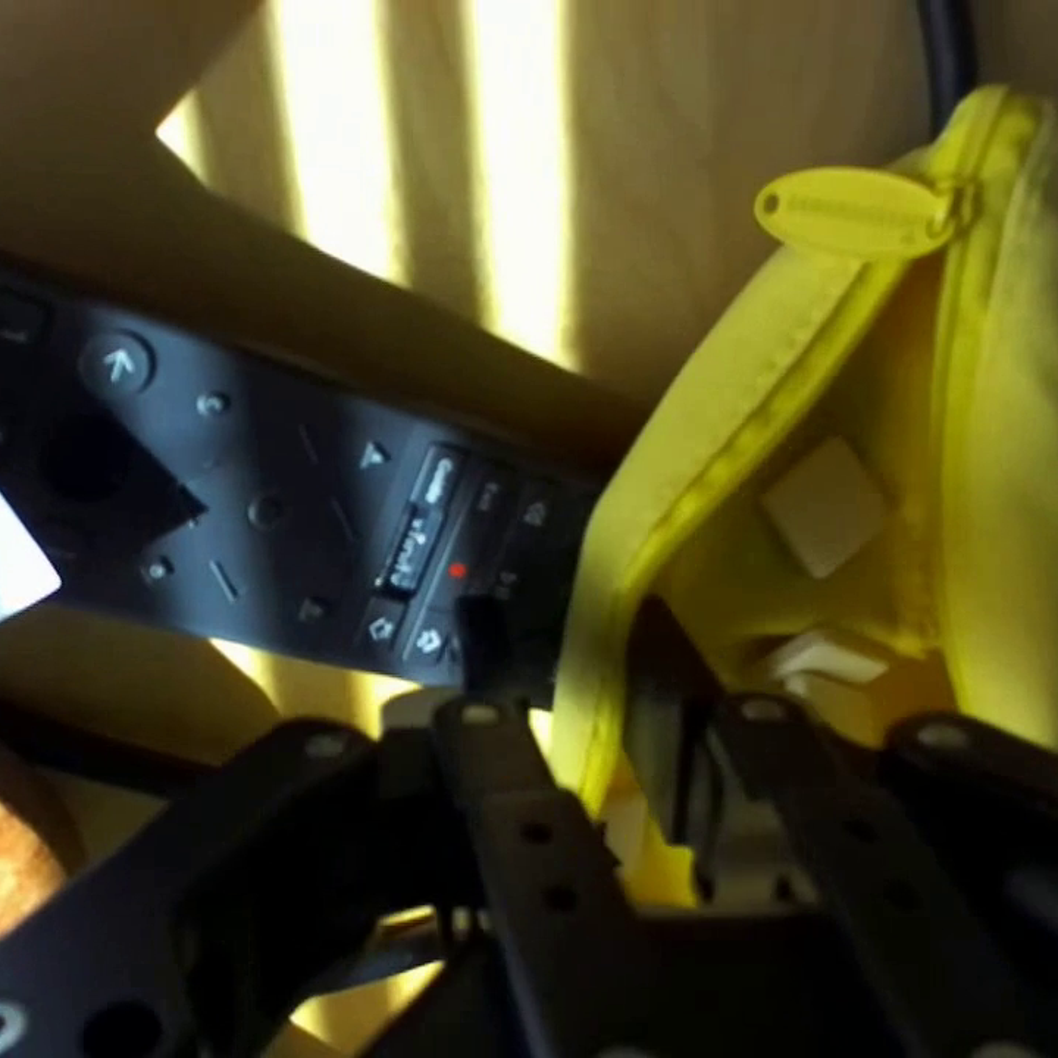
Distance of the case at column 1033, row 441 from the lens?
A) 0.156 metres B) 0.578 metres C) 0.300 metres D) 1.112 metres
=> A
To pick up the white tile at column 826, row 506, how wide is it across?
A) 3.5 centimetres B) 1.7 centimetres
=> B
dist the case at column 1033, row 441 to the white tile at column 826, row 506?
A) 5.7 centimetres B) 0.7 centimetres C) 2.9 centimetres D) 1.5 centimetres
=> C
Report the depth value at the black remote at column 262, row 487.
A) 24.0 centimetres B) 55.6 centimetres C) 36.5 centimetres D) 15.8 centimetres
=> D
